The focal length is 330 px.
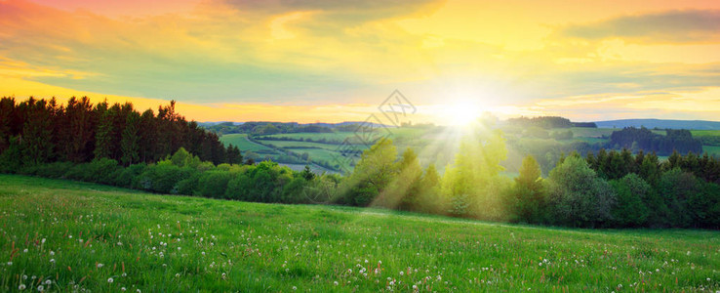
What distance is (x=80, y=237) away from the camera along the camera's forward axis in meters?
7.03

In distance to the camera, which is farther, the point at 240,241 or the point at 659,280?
the point at 240,241

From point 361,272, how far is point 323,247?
126 inches

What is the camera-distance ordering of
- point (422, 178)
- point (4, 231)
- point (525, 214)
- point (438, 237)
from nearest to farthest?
point (4, 231) < point (438, 237) < point (525, 214) < point (422, 178)

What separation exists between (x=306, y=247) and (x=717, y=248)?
78.5 feet

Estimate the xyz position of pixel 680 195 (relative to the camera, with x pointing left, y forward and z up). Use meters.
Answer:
(-67.80, 70.50, -10.42)

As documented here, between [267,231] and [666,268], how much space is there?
1201 centimetres

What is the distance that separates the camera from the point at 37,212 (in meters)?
10.5

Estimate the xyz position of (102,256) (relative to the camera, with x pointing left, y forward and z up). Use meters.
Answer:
(4.23, 5.48, -1.81)

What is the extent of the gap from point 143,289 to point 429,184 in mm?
68988

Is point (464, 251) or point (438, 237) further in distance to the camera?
point (438, 237)

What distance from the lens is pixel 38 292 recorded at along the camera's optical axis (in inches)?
160

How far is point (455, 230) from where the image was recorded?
18812 millimetres

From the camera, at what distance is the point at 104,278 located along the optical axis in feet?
14.7

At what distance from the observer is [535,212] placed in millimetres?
59062

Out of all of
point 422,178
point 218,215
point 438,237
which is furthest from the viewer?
point 422,178

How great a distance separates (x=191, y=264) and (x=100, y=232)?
3.75 meters

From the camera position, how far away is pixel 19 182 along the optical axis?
56.7 metres

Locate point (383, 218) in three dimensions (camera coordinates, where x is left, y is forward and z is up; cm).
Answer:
(-174, 2425, -522)

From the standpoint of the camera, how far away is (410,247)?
10367mm

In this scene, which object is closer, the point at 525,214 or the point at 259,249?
the point at 259,249

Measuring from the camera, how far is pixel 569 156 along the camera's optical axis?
6288 centimetres

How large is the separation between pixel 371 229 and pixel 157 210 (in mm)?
11116
